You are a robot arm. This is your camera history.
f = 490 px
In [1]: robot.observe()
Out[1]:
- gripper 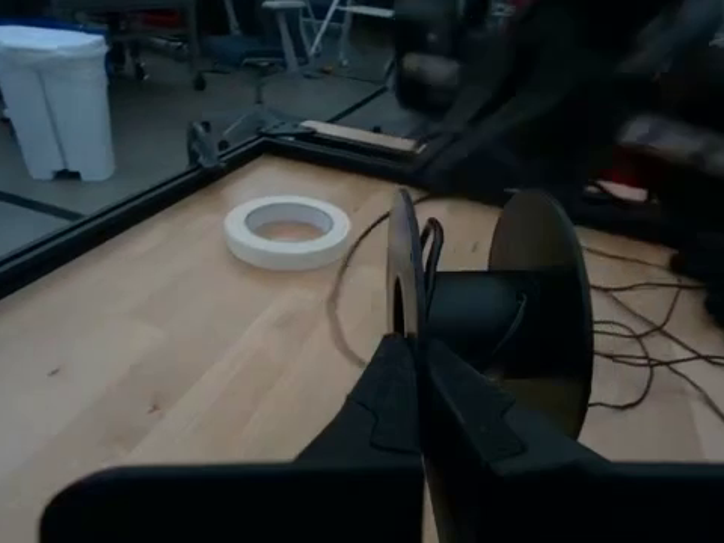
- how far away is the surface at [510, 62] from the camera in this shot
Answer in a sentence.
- I'd estimate 21.0 cm.
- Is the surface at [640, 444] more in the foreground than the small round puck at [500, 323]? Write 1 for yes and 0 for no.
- 0
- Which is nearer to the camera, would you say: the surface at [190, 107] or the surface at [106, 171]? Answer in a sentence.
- The nearer one is the surface at [106, 171].
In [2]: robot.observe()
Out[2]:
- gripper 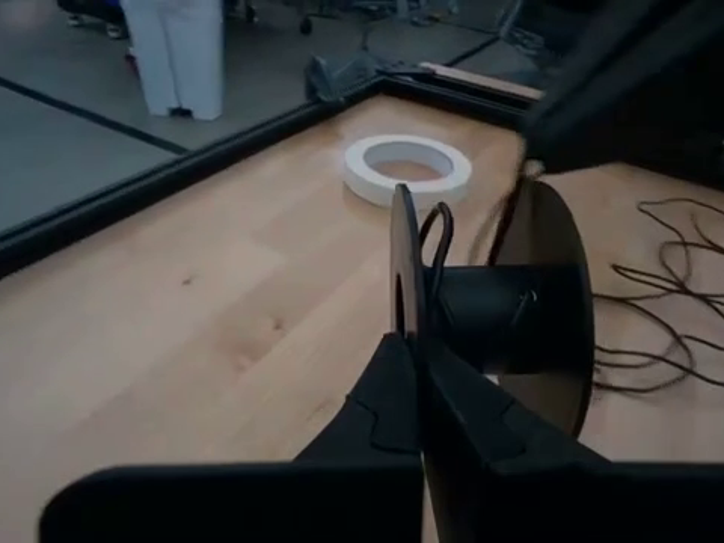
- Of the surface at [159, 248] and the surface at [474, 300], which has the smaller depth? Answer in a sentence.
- The surface at [474, 300] sits closer.
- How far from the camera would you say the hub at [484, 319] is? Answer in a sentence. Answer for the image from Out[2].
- The depth is 11.9 cm.
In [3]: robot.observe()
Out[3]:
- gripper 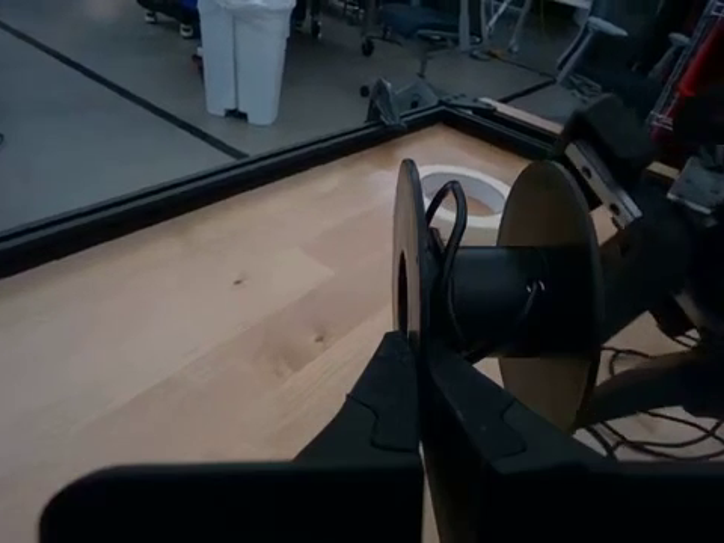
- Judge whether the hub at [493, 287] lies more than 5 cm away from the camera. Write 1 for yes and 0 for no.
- 1
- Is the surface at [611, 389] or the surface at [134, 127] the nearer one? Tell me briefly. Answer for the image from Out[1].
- Looks like the surface at [611, 389].
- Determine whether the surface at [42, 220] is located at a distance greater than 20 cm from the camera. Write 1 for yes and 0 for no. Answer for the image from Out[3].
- 1
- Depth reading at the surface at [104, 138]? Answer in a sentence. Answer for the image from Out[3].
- The camera is 219.7 cm from the surface at [104, 138].
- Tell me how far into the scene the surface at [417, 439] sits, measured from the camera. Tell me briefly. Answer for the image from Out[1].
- Maybe 6.4 cm.
